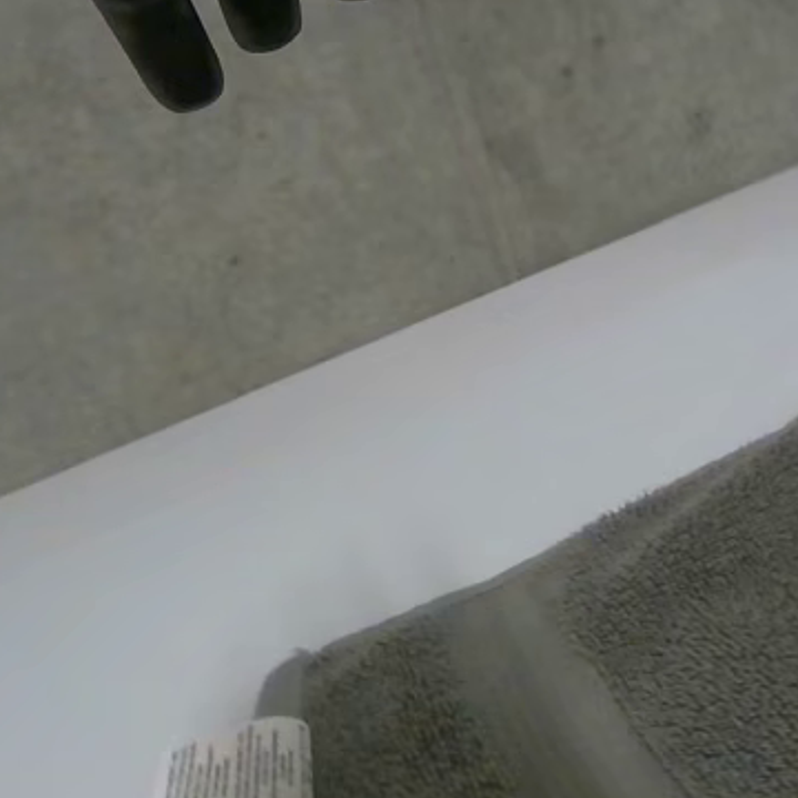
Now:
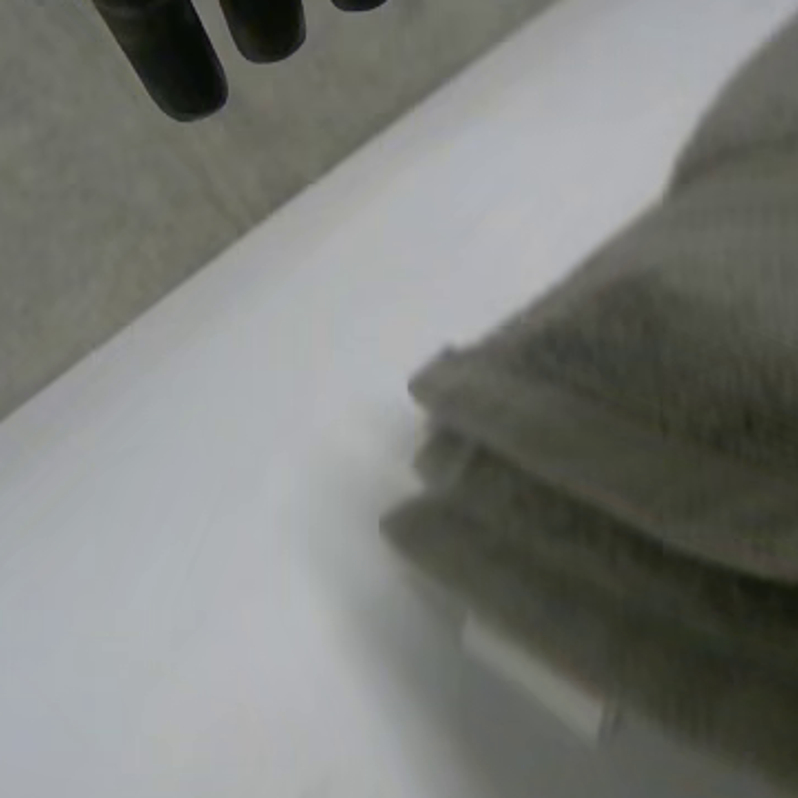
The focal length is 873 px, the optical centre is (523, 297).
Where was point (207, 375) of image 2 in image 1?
[513, 400]
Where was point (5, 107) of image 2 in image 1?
[364, 129]
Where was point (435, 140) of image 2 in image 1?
[711, 254]
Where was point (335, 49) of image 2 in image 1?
[626, 151]
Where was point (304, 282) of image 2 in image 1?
[599, 346]
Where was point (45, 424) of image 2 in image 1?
[332, 397]
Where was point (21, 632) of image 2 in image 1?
[387, 560]
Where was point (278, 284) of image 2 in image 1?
[567, 340]
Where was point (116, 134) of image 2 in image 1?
[437, 173]
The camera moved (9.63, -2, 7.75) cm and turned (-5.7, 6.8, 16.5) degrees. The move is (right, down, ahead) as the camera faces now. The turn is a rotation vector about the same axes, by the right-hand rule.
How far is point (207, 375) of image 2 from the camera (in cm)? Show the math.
Same point in image 1: (513, 400)
Lens distortion: small
Corrected for the turn = (513, 400) rotated by (5.7, -6.8, -16.5) degrees = (428, 328)
Shift in x = 428 - 207 = 221 px
Pixels from centre = 428 - 523 = -95 px
Depth = (focal length * move right - pixels from centre * move ahead) / shift = (873 * 9.63 - (-95) * 7.75) / 221 = (8406.99 - (-736.25)) / 221 = 9143.24 / 221 = 41.4 cm
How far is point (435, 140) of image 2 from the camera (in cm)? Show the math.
Same point in image 1: (711, 254)
Lens distortion: small
Corrected for the turn = (711, 254) rotated by (5.7, -6.8, -16.5) degrees = (576, 132)
Shift in x = 576 - 435 = 141 px
Pixels from centre = 576 - 523 = 53 px
Depth = (focal length * move right - pixels from centre * move ahead) / shift = (873 * 9.63 - 53 * 7.75) / 141 = (8406.99 - 410.75) / 141 = 7996.24 / 141 = 56.7 cm
